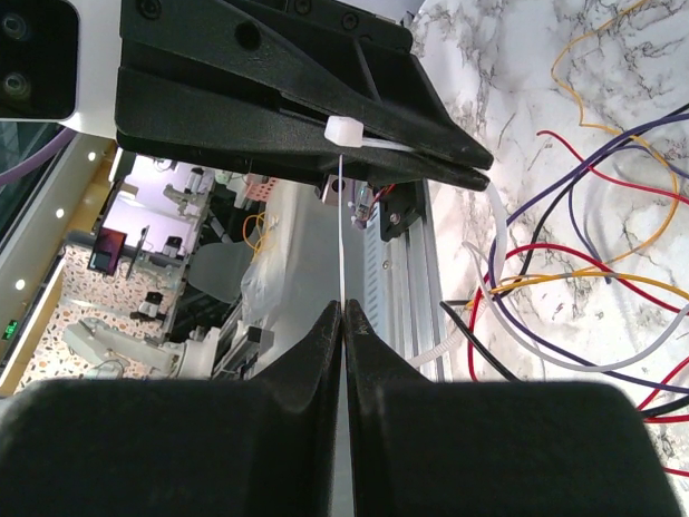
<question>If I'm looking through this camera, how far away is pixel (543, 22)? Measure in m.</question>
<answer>0.364 meters</answer>
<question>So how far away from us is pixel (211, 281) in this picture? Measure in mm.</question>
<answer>2277 millimeters</answer>
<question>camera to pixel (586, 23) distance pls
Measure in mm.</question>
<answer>317 millimeters</answer>
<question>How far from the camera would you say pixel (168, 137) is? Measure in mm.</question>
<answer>144 millimeters</answer>
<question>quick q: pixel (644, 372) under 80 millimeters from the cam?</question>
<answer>No</answer>
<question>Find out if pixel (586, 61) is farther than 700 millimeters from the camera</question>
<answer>No</answer>
